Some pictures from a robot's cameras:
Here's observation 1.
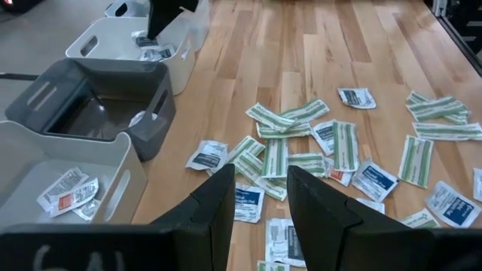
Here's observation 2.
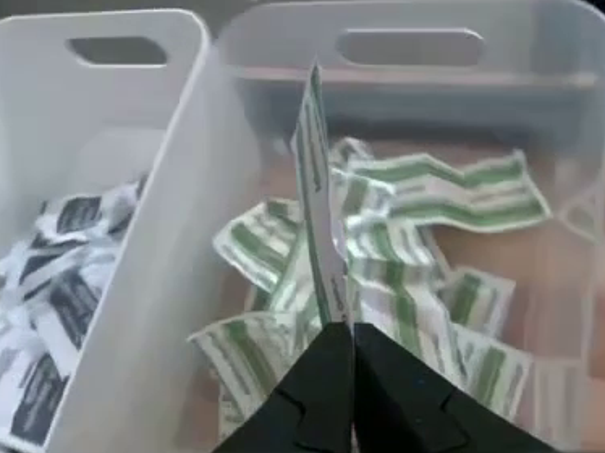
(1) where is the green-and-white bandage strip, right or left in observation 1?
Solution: right
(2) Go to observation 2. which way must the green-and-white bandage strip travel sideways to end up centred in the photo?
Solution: left
